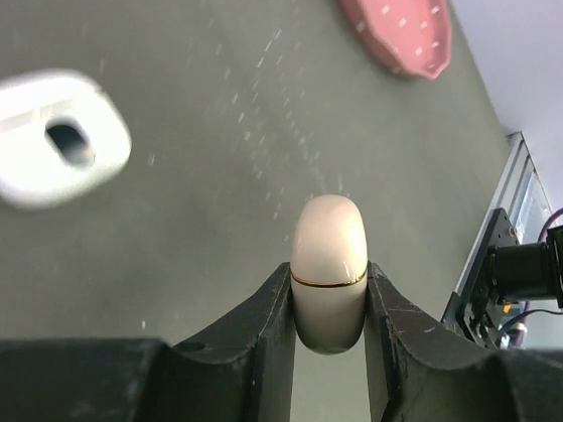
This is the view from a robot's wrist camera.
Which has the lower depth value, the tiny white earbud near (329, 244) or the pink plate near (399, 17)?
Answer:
The tiny white earbud.
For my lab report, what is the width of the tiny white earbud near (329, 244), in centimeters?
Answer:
2.1 cm.
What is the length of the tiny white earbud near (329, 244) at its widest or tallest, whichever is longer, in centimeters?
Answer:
4.8 cm.
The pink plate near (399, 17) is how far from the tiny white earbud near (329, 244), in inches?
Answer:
14.2 in.
